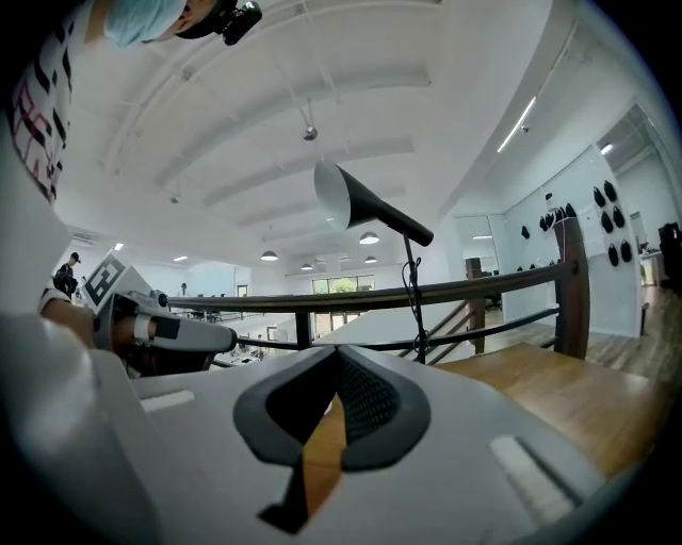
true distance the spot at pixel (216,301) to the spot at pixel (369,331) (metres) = 1.94
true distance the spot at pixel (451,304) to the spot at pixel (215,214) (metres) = 7.30
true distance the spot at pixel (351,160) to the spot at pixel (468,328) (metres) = 4.32
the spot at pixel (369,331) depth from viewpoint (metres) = 2.23
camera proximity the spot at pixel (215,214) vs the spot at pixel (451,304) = spot at pixel (451,304)
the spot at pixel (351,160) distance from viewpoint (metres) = 3.58
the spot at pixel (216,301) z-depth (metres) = 0.96
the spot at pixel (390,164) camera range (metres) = 3.65
